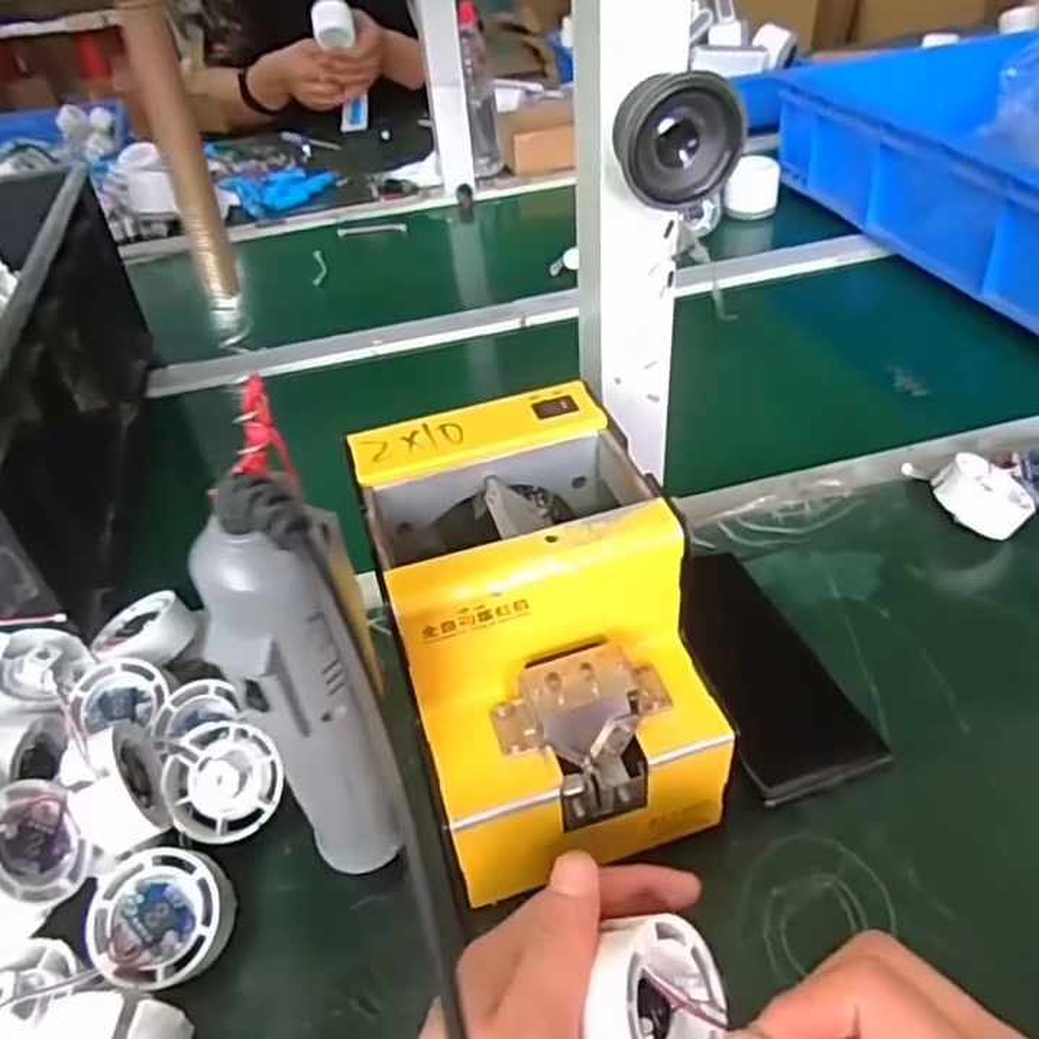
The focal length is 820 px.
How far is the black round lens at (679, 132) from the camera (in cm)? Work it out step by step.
Opposite edges: (679, 73), (679, 212)
Actual size ≈ 6.0 cm
Size in pixels = 212 - 73 = 139 px
Depth = focal length * actual size / size in pixels = 820 * 6.0 / 139 = 35.4 cm
